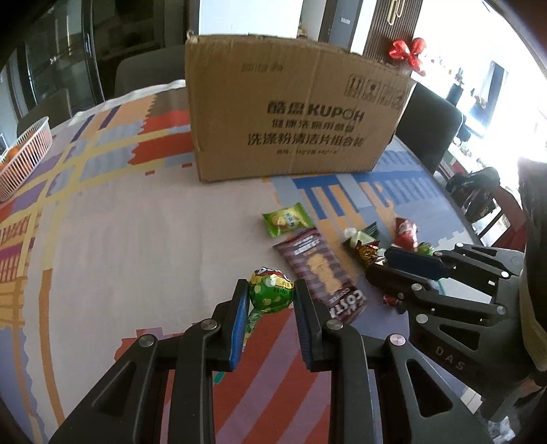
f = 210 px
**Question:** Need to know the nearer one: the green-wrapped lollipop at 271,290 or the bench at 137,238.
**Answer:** the green-wrapped lollipop

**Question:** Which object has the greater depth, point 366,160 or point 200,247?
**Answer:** point 366,160

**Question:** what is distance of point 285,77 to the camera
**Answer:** 5.3 inches

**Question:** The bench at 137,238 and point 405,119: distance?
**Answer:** 32.4 inches

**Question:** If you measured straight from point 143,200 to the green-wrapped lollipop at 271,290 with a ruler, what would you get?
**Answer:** 7.2 inches

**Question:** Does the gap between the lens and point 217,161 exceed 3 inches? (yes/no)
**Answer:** yes

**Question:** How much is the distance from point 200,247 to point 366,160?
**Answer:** 8.8 inches

